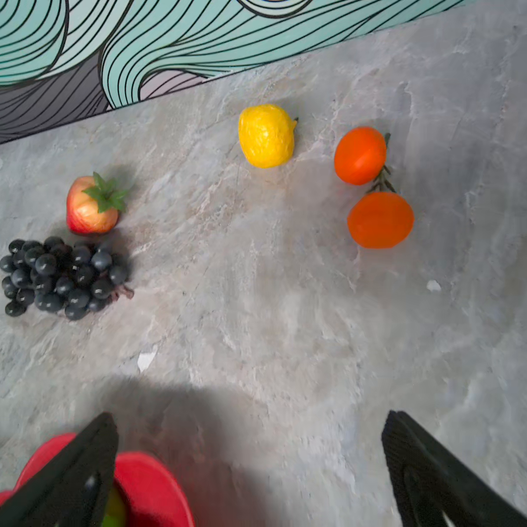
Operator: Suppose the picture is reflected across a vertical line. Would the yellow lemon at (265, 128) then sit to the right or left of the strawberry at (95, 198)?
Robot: left
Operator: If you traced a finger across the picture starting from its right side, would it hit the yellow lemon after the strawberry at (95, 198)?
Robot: no
